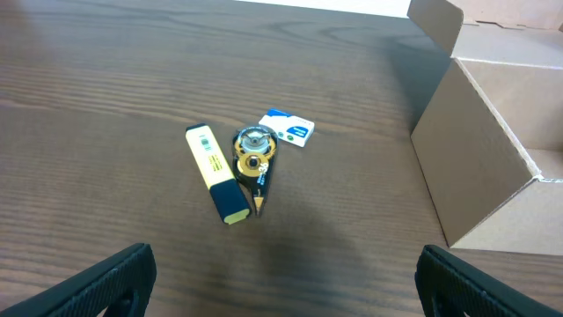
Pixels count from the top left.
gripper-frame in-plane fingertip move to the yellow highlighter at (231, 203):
left 4.2 cm and down 6.4 cm
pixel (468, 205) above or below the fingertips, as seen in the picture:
above
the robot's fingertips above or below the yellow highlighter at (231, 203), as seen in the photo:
below
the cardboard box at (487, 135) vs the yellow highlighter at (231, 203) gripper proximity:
the yellow highlighter
